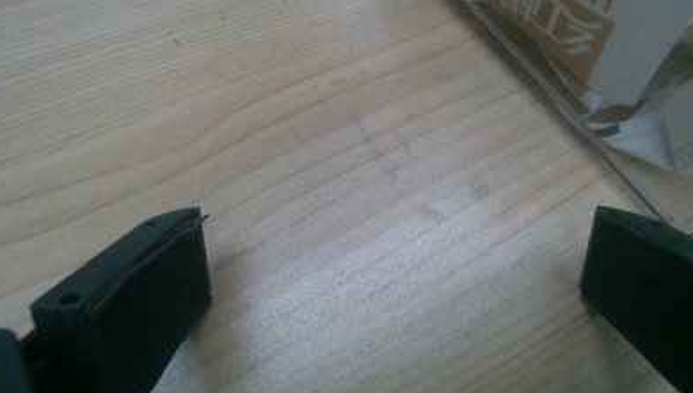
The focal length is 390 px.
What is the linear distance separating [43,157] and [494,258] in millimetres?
140

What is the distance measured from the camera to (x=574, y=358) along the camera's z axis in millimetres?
99

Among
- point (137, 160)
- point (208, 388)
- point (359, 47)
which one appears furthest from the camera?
point (359, 47)

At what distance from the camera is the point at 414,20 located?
149 millimetres

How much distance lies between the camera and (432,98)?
134 mm

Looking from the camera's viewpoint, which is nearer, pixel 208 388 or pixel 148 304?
pixel 148 304

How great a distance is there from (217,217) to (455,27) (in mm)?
113

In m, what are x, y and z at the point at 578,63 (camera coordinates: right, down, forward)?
(0.076, -0.044, 0.124)

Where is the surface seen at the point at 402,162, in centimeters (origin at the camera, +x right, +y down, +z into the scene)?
(1.8, -1.1, 12.3)

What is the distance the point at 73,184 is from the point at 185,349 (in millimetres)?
61

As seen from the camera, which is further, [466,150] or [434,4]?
[434,4]

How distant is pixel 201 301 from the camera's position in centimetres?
8.3

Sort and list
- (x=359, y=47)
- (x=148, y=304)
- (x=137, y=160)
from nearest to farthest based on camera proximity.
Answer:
(x=148, y=304)
(x=137, y=160)
(x=359, y=47)

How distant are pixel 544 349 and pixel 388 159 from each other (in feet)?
0.227

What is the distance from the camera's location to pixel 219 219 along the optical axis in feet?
0.375

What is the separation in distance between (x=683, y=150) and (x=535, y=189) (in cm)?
4.3

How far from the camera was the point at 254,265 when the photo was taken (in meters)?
0.109

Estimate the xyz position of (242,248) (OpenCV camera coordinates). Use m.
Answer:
(-0.030, 0.015, 0.111)

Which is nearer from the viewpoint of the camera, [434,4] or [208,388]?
[208,388]

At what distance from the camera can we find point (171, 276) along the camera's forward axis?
71 millimetres

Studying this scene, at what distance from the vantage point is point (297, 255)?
11.0 cm

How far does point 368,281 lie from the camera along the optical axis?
107 millimetres

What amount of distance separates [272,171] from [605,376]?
0.352 ft
